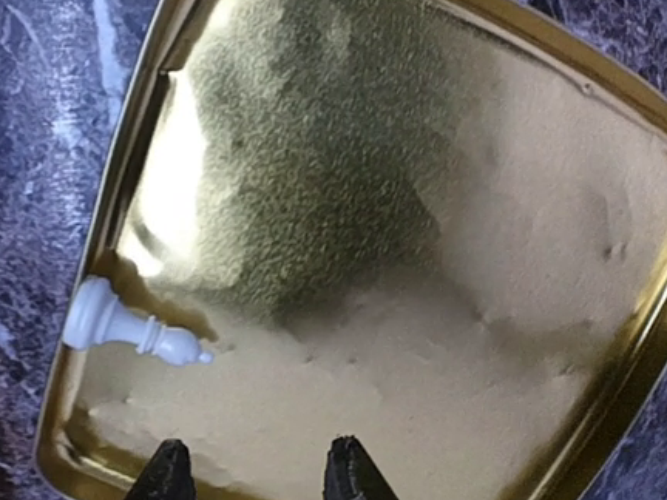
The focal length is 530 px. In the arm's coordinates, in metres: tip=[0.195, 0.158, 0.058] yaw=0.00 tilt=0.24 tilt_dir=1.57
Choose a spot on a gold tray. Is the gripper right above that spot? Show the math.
Gold tray: pixel (437, 232)
Spot straight below the gripper: (260, 350)
Gap right in the picture ≈ 0.046 m
Gap up in the picture ≈ 0.033 m
Picture right, in the arm's axes = (cos(yaw), sin(yaw)) = (cos(0.00), sin(0.00)) = (1.000, 0.000)
Picture up, in the arm's axes = (-sin(yaw), cos(yaw)) = (0.000, 1.000)
Move = gap right * picture right + gap up * picture up = 0.046 * (1.000, 0.000) + 0.033 * (0.000, 1.000) = (0.046, 0.033) m
Target = tip + move = (0.195, 0.158) + (0.046, 0.033) = (0.241, 0.191) m
Distance to move = sqrt(0.046^2 + 0.033^2) = 0.057 m
Lined up (within 0.02 m)? 0.057 >= 0.02, so no
